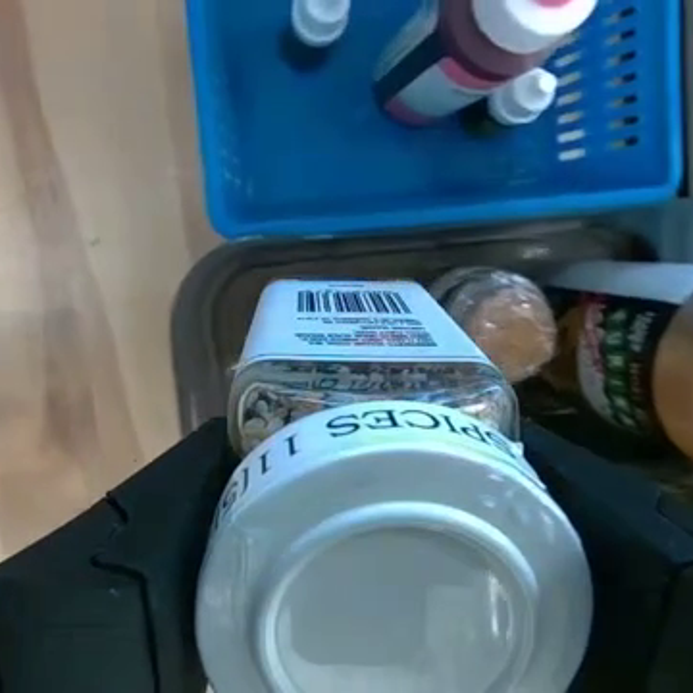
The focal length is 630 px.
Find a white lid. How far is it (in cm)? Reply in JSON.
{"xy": [395, 576], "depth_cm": 6.5}
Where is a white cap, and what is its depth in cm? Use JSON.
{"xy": [524, 97], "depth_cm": 20.5}
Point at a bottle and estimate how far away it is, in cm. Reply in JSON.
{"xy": [468, 45], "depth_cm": 16.6}
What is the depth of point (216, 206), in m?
0.179
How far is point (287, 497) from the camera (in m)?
0.063
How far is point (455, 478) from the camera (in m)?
0.064
